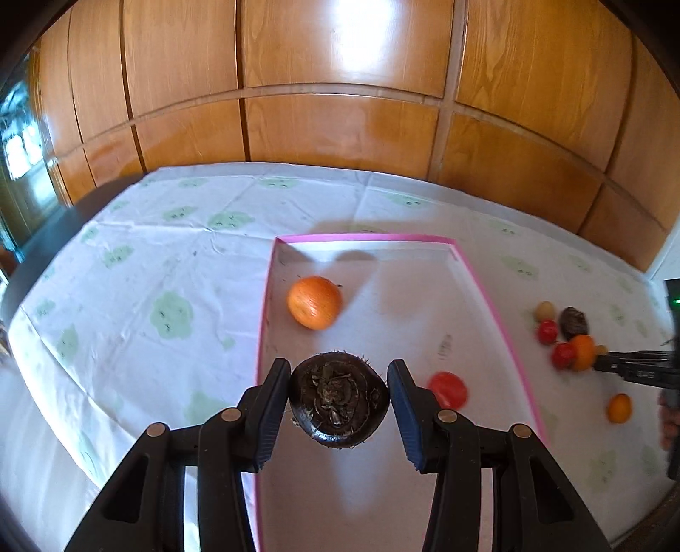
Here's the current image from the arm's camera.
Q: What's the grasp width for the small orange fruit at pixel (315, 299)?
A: 1.6 inches
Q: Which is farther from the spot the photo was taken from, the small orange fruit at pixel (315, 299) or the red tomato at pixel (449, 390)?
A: the small orange fruit
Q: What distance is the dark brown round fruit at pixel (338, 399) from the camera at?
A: 4.2 inches
